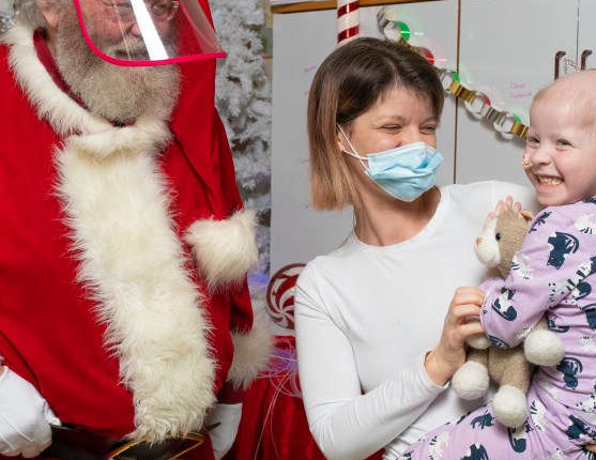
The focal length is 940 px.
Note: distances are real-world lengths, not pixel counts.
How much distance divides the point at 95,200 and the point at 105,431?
374mm

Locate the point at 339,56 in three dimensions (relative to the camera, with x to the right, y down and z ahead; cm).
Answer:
(7, -31, 167)

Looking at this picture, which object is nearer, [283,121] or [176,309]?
[176,309]

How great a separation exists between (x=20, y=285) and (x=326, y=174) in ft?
1.84

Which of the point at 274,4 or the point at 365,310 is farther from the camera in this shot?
the point at 274,4

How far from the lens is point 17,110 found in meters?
1.55

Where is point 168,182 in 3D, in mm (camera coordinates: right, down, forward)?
(-225, -83, 1629)

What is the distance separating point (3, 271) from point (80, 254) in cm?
12

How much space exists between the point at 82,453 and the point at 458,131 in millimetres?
1826

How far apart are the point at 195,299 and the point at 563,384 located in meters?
0.60

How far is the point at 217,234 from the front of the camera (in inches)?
63.3

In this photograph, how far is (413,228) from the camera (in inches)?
63.9

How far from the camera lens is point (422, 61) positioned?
1.66m

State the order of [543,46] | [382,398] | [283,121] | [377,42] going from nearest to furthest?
[382,398]
[377,42]
[543,46]
[283,121]

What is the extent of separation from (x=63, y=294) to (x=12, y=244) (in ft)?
0.37

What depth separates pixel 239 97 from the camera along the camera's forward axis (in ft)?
12.5

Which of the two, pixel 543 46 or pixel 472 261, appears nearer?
pixel 472 261

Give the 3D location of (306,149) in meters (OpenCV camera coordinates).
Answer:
(0.03, -0.29, 3.44)

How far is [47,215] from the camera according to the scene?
4.92ft

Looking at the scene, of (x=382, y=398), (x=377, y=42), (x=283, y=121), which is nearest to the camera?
(x=382, y=398)

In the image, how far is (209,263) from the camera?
1.61 m

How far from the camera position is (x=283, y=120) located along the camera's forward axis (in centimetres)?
352

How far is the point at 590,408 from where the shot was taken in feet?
4.53
